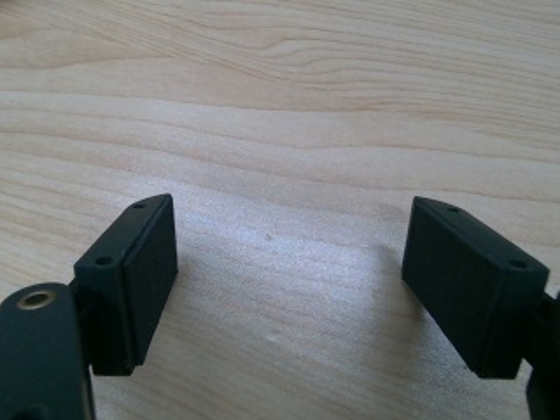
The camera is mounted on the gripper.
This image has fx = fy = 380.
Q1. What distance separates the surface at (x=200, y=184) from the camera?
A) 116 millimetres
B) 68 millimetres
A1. A)

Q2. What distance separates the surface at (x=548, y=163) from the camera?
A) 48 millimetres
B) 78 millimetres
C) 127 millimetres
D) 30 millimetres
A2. C)

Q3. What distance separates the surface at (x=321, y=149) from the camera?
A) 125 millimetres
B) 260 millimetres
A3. A)

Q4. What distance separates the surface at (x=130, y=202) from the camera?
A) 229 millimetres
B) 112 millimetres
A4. B)

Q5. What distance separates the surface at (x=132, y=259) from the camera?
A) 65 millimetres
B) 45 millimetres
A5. A)

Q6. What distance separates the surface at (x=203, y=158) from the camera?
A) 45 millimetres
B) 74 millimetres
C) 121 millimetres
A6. C)

